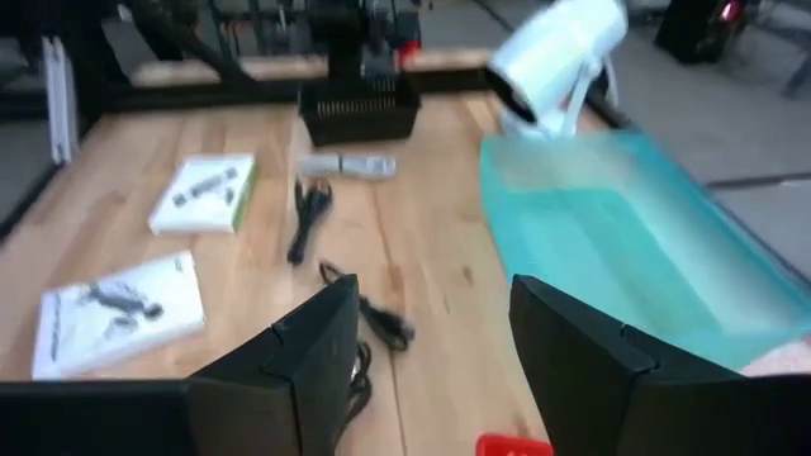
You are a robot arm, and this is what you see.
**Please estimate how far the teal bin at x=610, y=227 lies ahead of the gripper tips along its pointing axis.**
The teal bin at x=610, y=227 is 302 mm ahead.

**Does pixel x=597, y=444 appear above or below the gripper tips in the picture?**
In the picture, pixel x=597, y=444 is below the gripper tips.

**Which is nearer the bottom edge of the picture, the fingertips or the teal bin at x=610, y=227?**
The fingertips are closer to the bottom edge than the teal bin at x=610, y=227.

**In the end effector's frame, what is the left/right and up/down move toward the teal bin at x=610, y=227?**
The in-plane displacement from the gripper axis to the teal bin at x=610, y=227 amounts to 204 mm to the right and 97 mm down.

